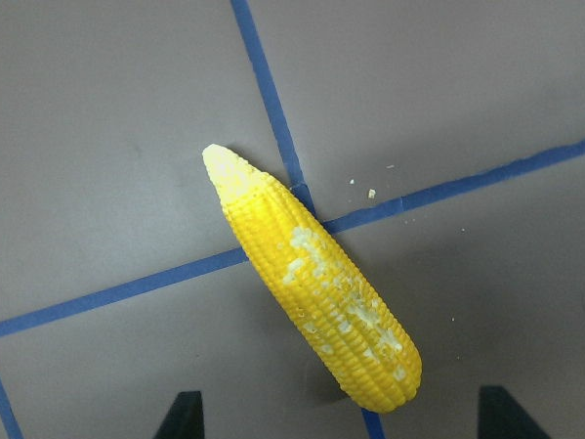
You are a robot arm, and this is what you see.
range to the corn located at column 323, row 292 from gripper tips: 9.2 centimeters.
